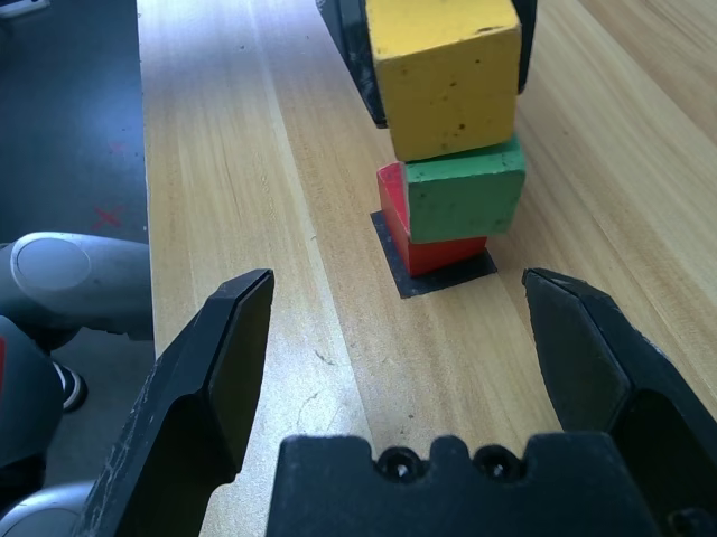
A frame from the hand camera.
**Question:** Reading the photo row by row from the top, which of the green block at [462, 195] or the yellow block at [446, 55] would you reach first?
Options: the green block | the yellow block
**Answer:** the yellow block

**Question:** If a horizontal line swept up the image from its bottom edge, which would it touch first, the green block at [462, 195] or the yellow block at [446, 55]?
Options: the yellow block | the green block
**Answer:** the green block

